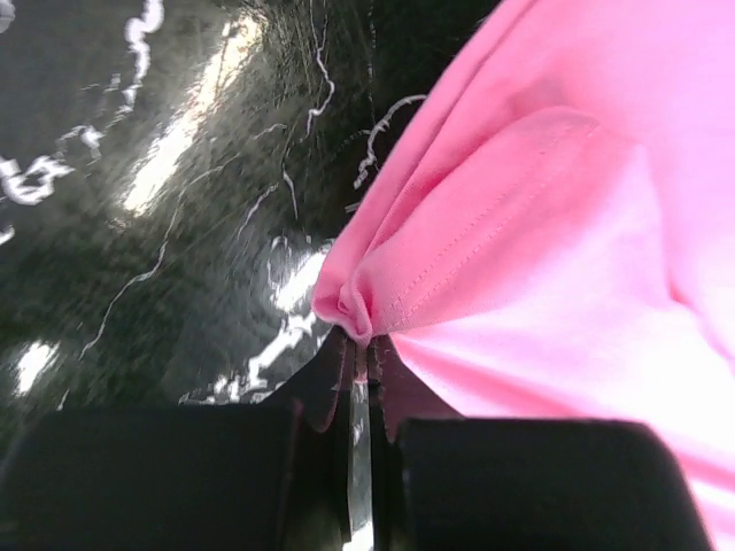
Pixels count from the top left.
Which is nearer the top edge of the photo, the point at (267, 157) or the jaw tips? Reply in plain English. The point at (267, 157) is closer to the top edge than the jaw tips.
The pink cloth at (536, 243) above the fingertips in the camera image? Yes.
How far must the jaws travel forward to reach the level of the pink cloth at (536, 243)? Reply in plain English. The along-axis distance from the fingertips to the pink cloth at (536, 243) works out to 0.027 meters.
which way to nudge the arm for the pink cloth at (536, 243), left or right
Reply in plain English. In this image, the pink cloth at (536, 243) sits on the gripper's right.
